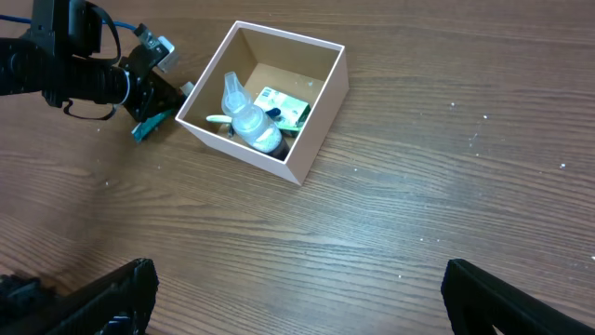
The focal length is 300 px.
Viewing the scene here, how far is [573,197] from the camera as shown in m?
0.38

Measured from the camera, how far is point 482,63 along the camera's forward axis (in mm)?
469

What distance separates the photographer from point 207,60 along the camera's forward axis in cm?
59.9

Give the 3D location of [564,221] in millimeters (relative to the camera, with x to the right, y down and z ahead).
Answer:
(338, 69, 374)

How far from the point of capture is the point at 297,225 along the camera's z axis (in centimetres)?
44.7

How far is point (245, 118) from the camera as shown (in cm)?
36.1

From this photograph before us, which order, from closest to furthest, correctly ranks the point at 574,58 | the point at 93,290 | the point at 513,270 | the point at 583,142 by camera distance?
the point at 93,290, the point at 513,270, the point at 583,142, the point at 574,58

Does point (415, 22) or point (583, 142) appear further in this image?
point (415, 22)

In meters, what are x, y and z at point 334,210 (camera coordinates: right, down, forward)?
(0.058, 0.065, 0.443)

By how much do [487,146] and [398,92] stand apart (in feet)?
0.50

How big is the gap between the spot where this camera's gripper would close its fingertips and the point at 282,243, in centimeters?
35.7

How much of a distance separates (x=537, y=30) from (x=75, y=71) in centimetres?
67.6

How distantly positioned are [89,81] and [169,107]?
0.15 metres

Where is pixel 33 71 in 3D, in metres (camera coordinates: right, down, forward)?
(-0.297, -0.107, 0.338)

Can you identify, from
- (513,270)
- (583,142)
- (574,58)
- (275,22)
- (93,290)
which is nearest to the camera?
(93,290)

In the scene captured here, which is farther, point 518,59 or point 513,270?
point 518,59

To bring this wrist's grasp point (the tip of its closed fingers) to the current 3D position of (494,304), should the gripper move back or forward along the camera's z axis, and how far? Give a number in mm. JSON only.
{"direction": "back", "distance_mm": 26}

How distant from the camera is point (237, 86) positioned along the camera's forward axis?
1.128 feet

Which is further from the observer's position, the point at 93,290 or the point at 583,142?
the point at 583,142

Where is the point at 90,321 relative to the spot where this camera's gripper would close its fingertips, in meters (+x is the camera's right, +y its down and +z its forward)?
(-0.047, 0.001, -0.026)

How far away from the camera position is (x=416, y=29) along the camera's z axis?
517 mm

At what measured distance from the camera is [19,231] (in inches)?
21.93

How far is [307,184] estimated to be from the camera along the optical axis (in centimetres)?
46.5

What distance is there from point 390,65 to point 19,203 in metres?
0.74

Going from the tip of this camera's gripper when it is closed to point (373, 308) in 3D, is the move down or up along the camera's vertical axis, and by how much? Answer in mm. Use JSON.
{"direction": "down", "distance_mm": 149}

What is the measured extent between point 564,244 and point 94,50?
2.153ft

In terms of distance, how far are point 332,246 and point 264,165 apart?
15.3cm
